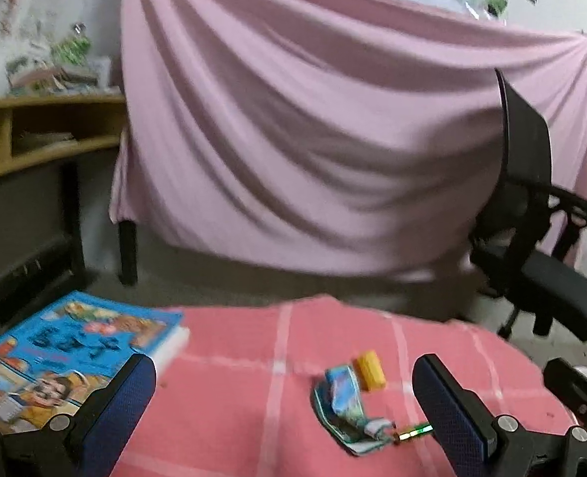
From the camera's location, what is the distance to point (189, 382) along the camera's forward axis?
0.605 ft

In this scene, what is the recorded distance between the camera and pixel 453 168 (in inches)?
35.07

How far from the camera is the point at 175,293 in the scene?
1.118 meters

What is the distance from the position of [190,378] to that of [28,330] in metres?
0.152

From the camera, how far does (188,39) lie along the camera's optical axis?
29.43 inches

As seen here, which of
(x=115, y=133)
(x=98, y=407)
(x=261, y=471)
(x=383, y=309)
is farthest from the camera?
(x=383, y=309)

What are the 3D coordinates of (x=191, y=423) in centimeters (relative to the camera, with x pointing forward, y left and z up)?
(15.0, 6.0, -10.8)

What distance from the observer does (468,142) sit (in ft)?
2.797

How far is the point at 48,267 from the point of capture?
2.915 ft

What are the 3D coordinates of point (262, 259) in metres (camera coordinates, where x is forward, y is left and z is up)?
(0.976, 0.100, -0.065)

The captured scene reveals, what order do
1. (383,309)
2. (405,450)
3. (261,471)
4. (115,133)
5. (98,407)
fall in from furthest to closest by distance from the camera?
(383,309) → (115,133) → (405,450) → (261,471) → (98,407)

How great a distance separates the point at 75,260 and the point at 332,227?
3.444 feet

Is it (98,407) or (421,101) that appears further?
(421,101)

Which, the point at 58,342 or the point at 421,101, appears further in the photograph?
the point at 421,101

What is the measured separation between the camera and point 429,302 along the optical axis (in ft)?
3.733

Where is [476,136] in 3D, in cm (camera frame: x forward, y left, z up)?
(84.6, -60.1, 35.0)

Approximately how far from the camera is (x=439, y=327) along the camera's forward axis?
28.8 centimetres

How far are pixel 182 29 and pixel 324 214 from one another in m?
0.743

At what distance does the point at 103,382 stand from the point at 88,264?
49.02 inches

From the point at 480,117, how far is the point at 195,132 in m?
0.916

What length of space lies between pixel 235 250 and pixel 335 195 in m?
0.354

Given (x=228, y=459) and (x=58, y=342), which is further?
(x=58, y=342)

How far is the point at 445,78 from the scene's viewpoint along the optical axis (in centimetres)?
80.5
